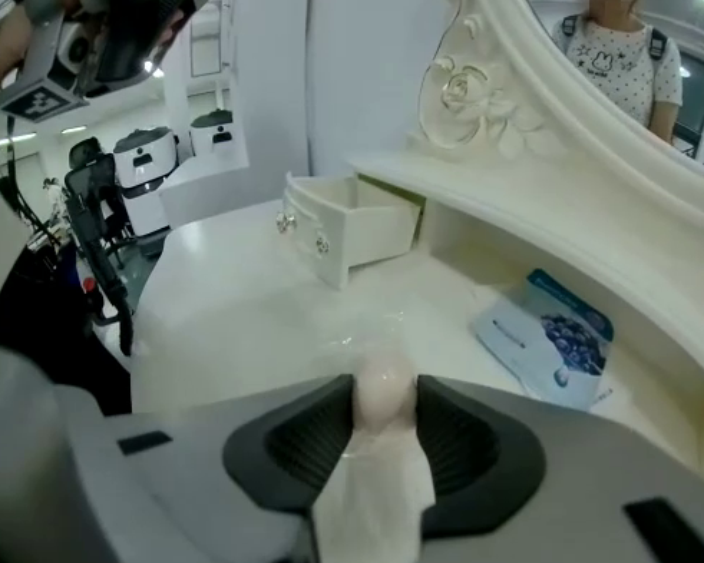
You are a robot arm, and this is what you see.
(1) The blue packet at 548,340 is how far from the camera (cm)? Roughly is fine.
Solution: 14 centimeters, roughly.
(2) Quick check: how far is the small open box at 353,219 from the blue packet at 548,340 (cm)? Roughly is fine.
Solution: About 21 centimeters, straight-line.
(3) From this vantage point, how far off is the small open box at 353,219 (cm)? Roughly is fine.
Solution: I'd say 19 centimeters.
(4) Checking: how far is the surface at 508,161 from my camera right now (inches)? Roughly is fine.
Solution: Somewhere near 7 inches.
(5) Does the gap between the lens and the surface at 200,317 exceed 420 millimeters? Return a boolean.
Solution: False
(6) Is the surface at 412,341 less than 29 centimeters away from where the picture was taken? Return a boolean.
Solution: True
